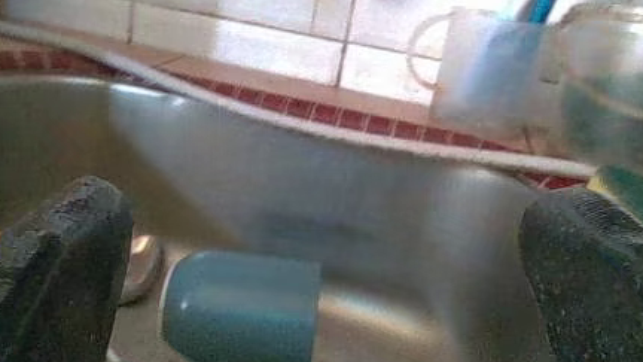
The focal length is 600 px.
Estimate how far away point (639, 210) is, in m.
0.251
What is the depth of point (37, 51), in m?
0.452
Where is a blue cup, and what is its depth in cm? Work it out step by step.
Pixel: (240, 313)
Edges: (161, 304), (316, 326)
Apparent span = sqrt((316 - 161)^2 + (326 - 304)^2) = 157 px
Actual span: about 9.3 cm
Depth = focal length * actual span / apparent span = 600 * 9.3 / 157 = 35.5 cm
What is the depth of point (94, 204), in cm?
8.8
